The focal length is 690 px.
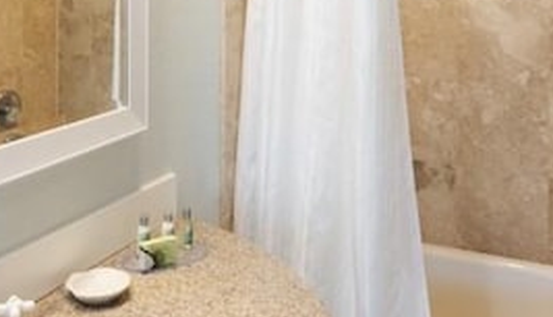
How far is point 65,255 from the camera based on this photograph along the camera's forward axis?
4.64 feet

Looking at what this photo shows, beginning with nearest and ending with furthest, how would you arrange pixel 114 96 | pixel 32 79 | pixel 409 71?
pixel 32 79
pixel 114 96
pixel 409 71

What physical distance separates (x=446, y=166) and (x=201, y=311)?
172 cm

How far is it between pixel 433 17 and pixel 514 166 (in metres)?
0.65

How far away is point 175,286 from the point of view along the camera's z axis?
1396 millimetres

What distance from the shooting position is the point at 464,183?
2774 millimetres

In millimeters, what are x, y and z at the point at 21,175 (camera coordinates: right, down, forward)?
(-479, 30, 1284)

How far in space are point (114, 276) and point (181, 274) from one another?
0.49 feet

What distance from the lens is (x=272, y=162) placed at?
203 centimetres

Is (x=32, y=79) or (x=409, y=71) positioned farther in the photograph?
(x=409, y=71)

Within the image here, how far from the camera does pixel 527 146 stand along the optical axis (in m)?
2.66

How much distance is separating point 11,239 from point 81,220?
20cm

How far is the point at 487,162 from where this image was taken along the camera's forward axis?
2728mm

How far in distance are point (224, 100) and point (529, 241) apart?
1390 mm

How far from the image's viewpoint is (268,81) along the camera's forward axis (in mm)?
2007

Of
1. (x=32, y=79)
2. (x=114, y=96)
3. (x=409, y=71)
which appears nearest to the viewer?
(x=32, y=79)

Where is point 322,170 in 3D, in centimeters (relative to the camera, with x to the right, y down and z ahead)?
(13, 3, 198)

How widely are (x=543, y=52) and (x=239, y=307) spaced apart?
1772 mm

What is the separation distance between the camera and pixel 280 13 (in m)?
1.98

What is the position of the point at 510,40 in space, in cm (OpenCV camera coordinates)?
(86, -44, 261)

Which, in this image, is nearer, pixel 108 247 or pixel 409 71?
pixel 108 247

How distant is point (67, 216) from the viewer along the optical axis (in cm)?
145
